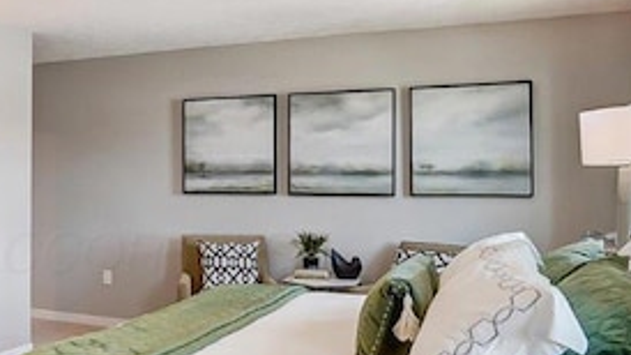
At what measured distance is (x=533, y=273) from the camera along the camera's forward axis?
194 cm

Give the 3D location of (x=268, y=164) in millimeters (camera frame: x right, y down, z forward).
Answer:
(-380, -92, 5545)

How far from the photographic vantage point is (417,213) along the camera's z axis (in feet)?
17.4

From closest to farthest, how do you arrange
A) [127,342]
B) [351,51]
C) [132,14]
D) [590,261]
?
1. [127,342]
2. [590,261]
3. [132,14]
4. [351,51]

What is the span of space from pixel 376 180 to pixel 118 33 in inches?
83.7

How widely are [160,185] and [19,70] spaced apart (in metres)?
1.53

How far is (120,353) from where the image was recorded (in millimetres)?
1888

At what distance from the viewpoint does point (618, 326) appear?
1599 millimetres

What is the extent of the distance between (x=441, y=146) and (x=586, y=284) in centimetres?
328

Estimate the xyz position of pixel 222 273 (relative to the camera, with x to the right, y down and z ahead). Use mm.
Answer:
(-700, 713, 5290)

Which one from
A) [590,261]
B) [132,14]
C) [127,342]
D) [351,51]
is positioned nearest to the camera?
[127,342]

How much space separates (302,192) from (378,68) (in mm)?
1019

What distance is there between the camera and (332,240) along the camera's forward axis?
5.42m

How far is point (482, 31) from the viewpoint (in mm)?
5255

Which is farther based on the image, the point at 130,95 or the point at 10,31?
the point at 130,95

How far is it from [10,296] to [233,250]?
1676mm

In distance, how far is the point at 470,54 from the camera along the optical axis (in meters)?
5.27

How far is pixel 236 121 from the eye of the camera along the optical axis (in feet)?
18.3

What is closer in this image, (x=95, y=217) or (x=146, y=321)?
(x=146, y=321)

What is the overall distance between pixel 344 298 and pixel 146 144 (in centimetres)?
307

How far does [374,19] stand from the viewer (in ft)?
16.5

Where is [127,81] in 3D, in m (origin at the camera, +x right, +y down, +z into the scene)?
(-1.56, -0.80, 5.84)

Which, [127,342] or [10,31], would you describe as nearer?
[127,342]
